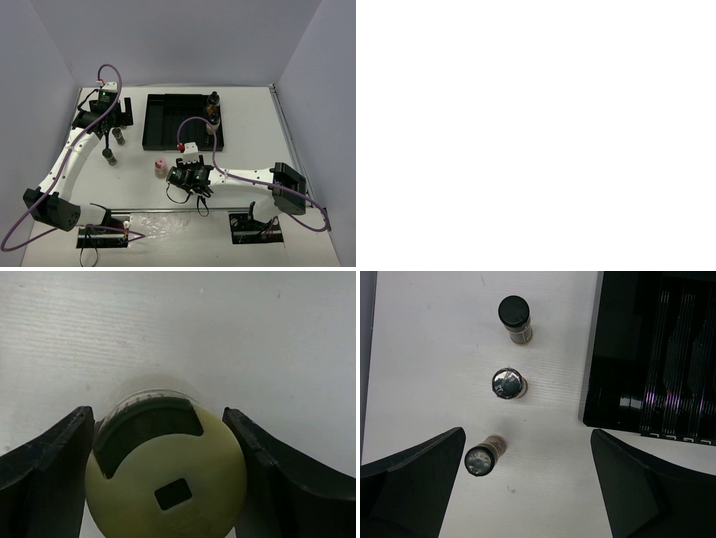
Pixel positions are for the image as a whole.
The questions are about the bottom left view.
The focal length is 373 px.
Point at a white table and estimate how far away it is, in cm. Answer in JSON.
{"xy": [350, 347], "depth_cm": 25.2}
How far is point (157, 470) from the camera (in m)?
0.100
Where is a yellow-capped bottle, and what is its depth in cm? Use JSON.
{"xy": [166, 491], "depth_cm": 10.0}
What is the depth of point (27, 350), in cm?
22.7
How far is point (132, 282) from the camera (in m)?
0.236
